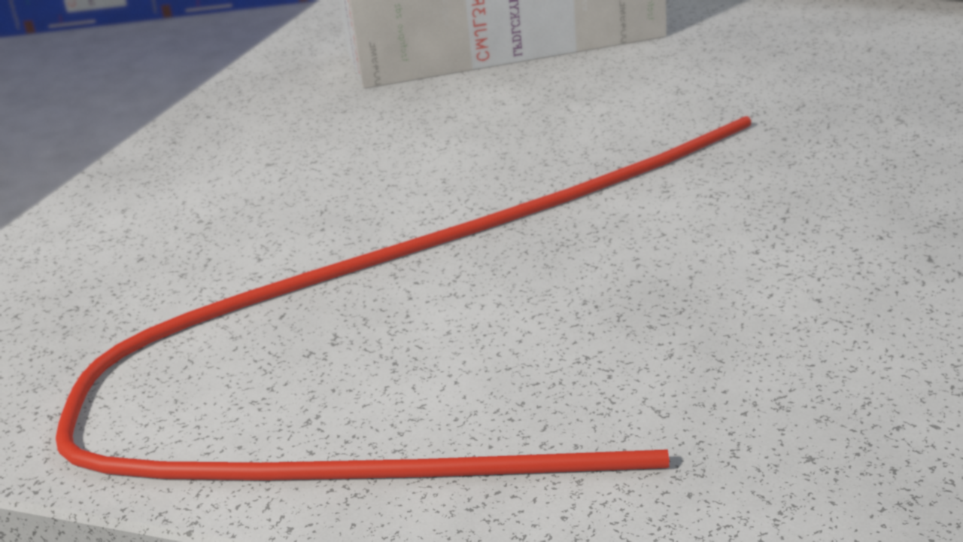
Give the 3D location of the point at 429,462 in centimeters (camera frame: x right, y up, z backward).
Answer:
(-1.4, -5.1, -32.1)

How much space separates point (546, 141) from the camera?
1.671 feet

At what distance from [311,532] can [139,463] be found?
5.8 cm

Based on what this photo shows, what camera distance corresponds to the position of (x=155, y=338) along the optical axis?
0.395 meters

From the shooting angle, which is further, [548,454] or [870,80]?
[870,80]

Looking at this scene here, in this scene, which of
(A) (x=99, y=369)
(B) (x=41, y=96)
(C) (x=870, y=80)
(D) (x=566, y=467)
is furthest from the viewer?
(B) (x=41, y=96)

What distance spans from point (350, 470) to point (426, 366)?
56 mm

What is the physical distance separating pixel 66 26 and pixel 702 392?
10.092 ft

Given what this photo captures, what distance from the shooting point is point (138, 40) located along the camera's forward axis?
2.994 meters

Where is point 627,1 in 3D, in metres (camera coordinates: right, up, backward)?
(0.073, 0.134, -0.595)

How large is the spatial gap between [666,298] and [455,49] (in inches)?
9.39

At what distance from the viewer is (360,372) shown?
37.0 cm

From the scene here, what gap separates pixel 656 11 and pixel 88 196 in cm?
28.8

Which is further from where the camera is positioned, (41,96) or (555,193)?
(41,96)

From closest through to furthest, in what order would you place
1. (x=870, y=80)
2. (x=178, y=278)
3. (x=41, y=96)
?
1. (x=178, y=278)
2. (x=870, y=80)
3. (x=41, y=96)

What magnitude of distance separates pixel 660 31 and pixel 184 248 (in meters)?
0.277

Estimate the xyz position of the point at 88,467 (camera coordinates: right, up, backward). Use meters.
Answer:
(-0.111, -0.055, -0.337)

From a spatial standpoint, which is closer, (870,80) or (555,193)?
(555,193)

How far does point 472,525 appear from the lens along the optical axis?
305 mm

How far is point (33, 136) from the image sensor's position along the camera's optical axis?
2483 mm

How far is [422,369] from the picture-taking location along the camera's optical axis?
0.368 meters

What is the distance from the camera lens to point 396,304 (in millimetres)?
404

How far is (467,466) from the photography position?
31.9 centimetres
